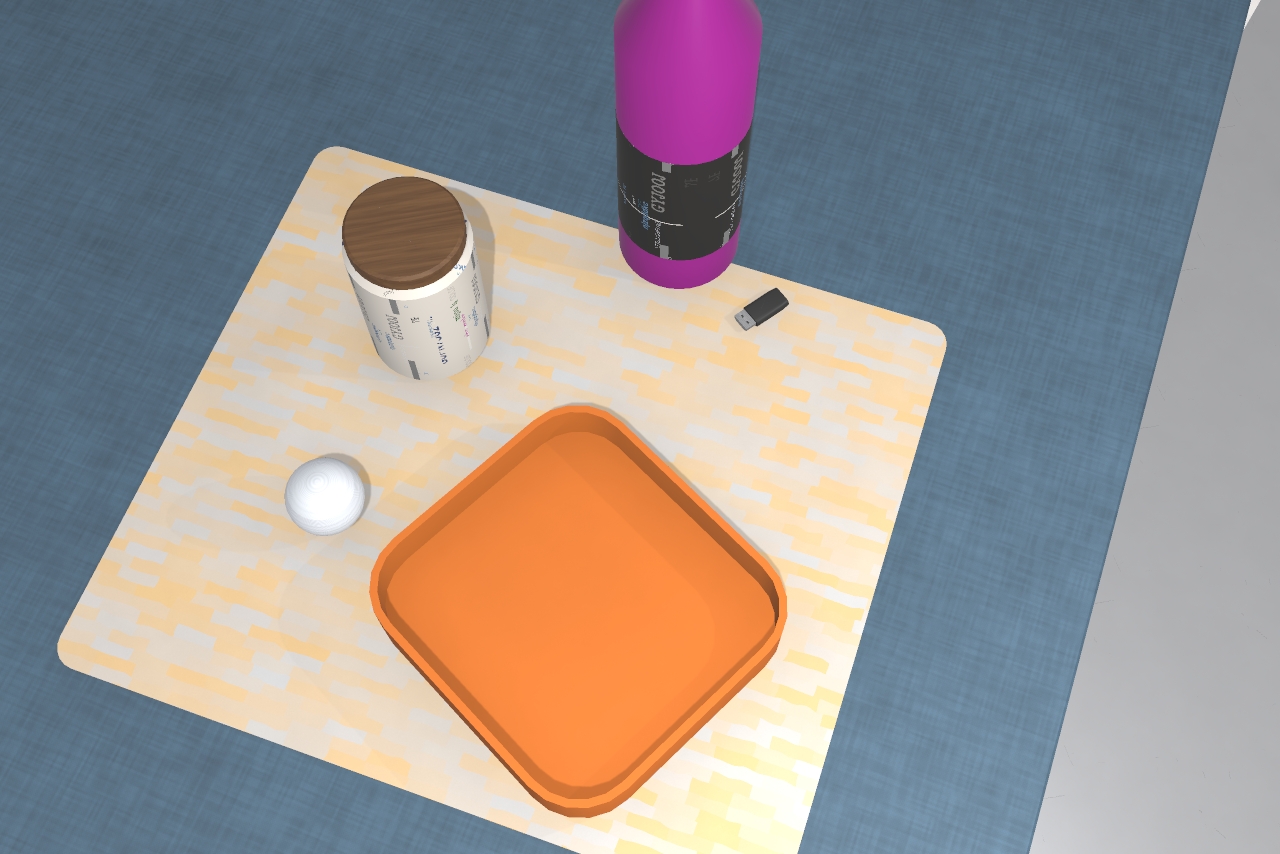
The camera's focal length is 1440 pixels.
| the ball at pixel (324, 496) distance to camera | 924 mm |
| dist the tray at pixel (579, 608) to the plug at pixel (761, 309) | 254 mm |
| the tray at pixel (579, 608) camera depth | 942 mm |
| true distance the ball at pixel (324, 496) to the jar at pixel (416, 277) | 155 mm |
| the jar at pixel (416, 277) z distance from camera | 890 mm |
| point-to-point distance the spot at (862, 55)–the spot at (473, 561) | 508 mm |
| the plug at pixel (761, 309) camera distance | 1028 mm |
| greater camera distance (the spot at (854, 41), the spot at (1174, 477)) | The spot at (1174, 477) |
